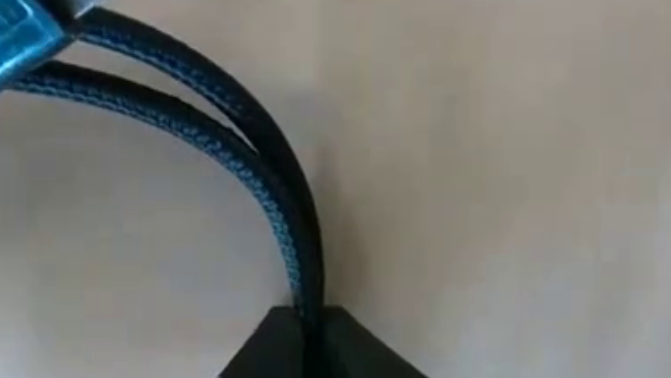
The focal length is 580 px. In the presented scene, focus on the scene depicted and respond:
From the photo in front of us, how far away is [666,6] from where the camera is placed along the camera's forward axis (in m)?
0.109

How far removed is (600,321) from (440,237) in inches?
1.50

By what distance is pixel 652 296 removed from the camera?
119 millimetres

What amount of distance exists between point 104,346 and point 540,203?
0.083 m

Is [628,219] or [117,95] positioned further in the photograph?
[628,219]

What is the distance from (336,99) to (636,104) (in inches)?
2.12

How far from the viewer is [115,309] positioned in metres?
0.098

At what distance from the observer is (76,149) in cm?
9.2

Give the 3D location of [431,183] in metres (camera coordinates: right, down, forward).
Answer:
(0.016, -0.001, 0.106)

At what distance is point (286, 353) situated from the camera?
0.272 feet

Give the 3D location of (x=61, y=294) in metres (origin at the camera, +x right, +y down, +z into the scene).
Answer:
(-0.048, 0.018, 0.095)

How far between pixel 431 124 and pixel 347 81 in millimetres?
17

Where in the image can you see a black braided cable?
(209,131)

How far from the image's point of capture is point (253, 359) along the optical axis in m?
0.080

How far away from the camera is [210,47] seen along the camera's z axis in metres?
0.094

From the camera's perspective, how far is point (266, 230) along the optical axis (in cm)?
10.1
